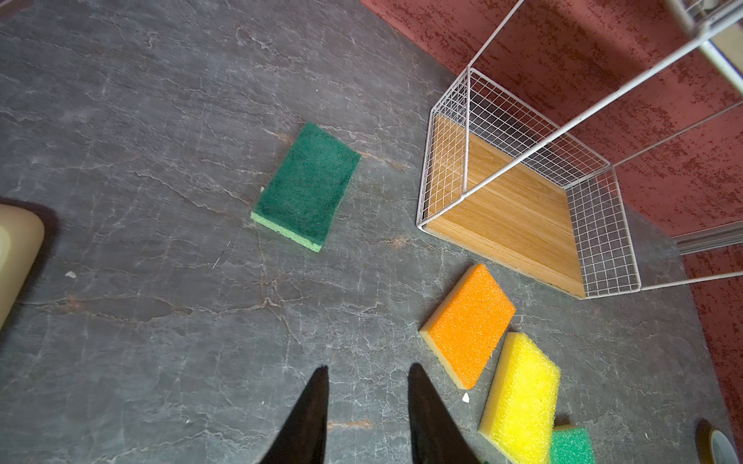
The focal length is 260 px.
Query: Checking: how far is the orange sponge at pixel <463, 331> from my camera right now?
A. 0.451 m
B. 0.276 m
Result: B. 0.276 m
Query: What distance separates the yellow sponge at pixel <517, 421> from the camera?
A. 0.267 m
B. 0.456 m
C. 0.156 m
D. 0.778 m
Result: A. 0.267 m
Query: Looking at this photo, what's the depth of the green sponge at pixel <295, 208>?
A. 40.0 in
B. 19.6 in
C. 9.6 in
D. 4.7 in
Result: C. 9.6 in
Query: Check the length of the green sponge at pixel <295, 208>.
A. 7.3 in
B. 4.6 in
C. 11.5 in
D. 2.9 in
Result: B. 4.6 in
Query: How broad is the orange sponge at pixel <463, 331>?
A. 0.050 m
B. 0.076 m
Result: B. 0.076 m
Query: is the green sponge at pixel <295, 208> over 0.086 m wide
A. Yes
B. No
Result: B. No
